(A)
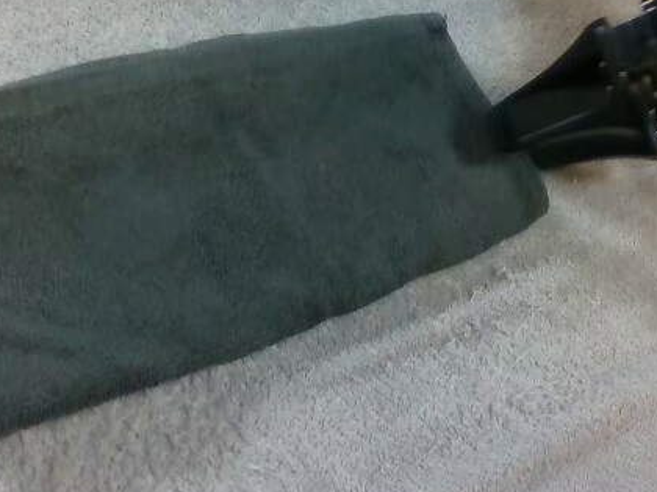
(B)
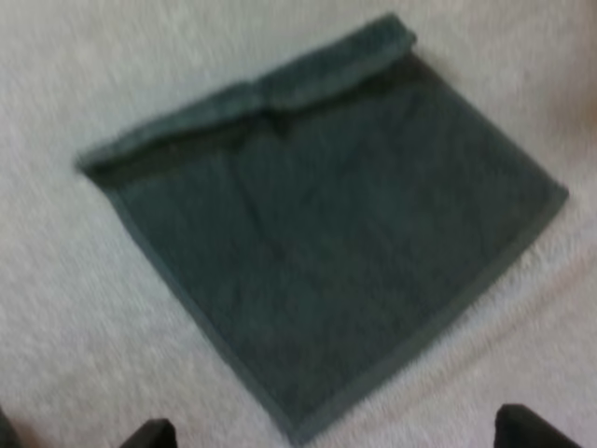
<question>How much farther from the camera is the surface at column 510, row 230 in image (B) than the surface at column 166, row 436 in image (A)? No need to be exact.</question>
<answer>0.07 meters</answer>
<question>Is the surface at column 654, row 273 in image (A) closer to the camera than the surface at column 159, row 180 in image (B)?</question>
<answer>No</answer>
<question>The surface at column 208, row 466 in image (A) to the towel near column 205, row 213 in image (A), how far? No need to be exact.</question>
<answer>0.09 meters</answer>
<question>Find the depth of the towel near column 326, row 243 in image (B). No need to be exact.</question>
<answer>0.36 meters</answer>
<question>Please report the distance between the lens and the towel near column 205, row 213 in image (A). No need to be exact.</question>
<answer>0.36 meters</answer>
